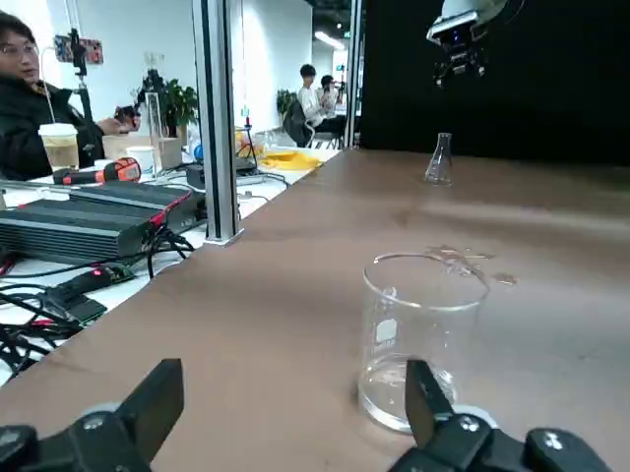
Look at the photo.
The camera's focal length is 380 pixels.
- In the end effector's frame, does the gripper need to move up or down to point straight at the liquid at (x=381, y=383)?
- down
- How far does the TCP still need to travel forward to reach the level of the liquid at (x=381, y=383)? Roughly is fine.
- 0.13 m
